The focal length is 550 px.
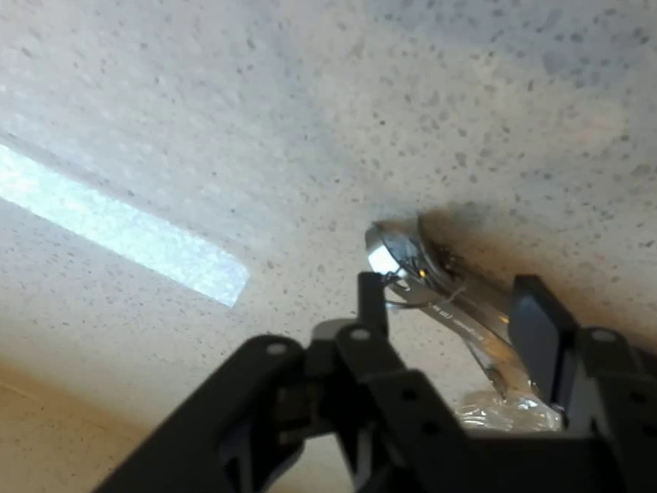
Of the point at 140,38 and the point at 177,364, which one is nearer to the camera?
the point at 140,38

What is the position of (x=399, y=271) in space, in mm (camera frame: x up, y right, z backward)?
(-9, 27, -206)

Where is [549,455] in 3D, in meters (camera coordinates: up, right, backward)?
(-0.035, 0.037, -0.090)

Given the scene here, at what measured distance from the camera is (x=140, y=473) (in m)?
0.084

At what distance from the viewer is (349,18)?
0.151 metres

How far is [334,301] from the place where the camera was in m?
0.255

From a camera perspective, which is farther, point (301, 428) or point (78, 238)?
point (78, 238)

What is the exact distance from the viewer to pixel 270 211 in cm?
22.3

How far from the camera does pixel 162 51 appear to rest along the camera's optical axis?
0.181 metres

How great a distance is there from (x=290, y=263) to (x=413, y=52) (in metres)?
0.118

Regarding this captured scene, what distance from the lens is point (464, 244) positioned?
0.200 meters

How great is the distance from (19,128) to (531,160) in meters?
0.207

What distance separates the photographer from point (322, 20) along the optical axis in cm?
15.3

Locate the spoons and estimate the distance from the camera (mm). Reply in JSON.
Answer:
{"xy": [463, 317], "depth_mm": 213}

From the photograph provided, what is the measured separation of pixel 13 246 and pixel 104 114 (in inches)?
6.05

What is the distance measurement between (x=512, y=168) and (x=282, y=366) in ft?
0.328

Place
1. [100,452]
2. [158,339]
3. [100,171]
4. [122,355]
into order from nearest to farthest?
[100,171] < [158,339] < [122,355] < [100,452]

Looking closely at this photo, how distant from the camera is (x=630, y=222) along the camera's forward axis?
0.553ft
